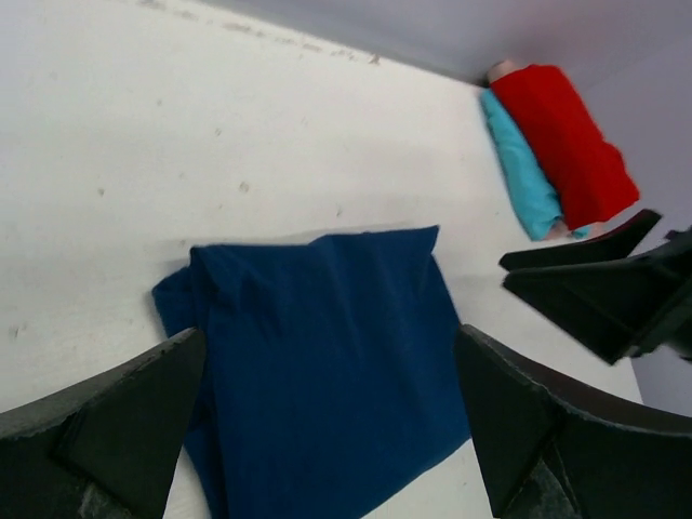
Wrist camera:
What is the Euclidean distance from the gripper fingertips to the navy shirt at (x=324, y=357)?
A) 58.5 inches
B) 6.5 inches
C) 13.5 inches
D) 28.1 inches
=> B) 6.5 inches
